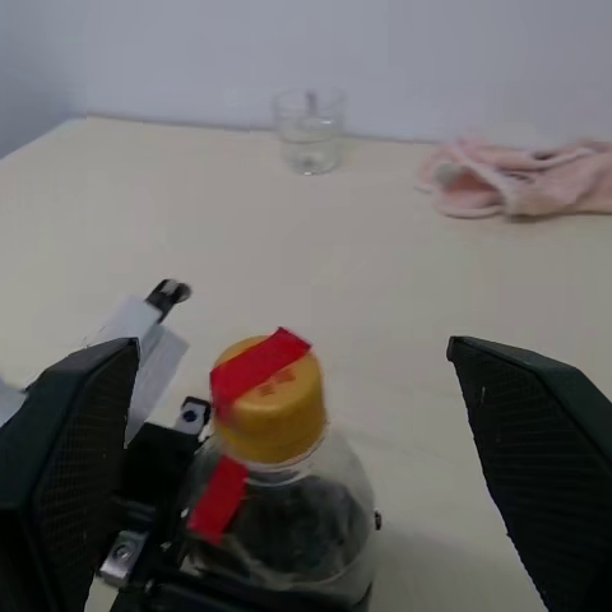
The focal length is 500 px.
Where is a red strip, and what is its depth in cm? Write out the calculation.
Pixel: (242, 372)
Endpoints: (213, 396), (293, 336)
Size in pixels = √((293 − 213)² + (396 − 336)²) = 100 px
Real size ≈ 2.7 cm
Depth = focal length × real size ÷ size in pixels = 500 × 2.7 ÷ 100 = 13.5 cm
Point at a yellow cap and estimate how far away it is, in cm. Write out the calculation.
Pixel: (273, 423)
Endpoints: (229, 451), (321, 392)
Size in pixels = √((321 − 229)² + (451 − 392)²) = 109 px
Real size ≈ 2.9 cm
Depth = focal length × real size ÷ size in pixels = 500 × 2.9 ÷ 109 = 13.3 cm
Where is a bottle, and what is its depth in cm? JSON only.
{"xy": [298, 532], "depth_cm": 14.8}
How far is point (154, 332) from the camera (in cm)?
17.7
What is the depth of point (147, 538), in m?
0.162
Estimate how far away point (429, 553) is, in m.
0.256
